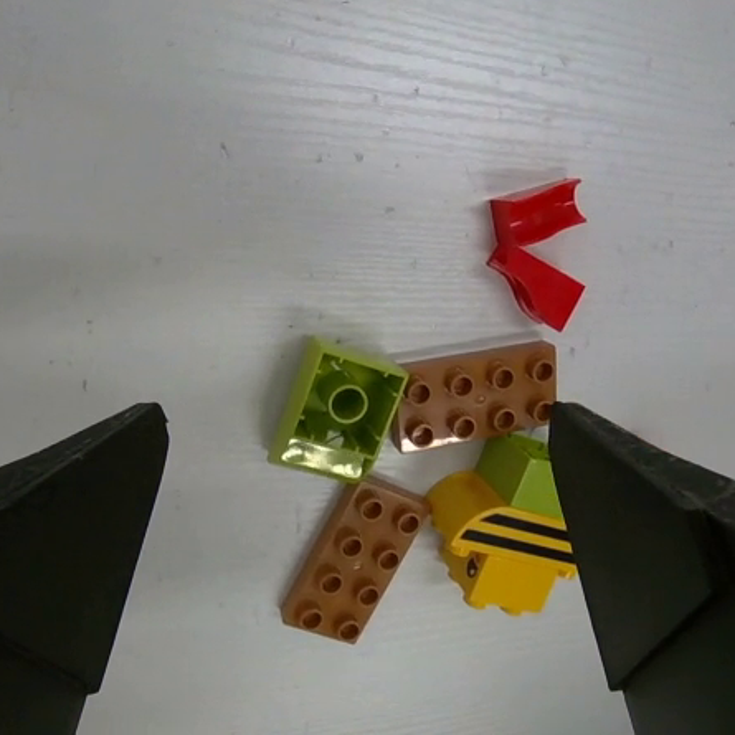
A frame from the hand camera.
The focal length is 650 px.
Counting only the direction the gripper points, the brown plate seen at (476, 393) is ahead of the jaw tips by 5.4 centimetres.
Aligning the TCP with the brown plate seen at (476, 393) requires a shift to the right.
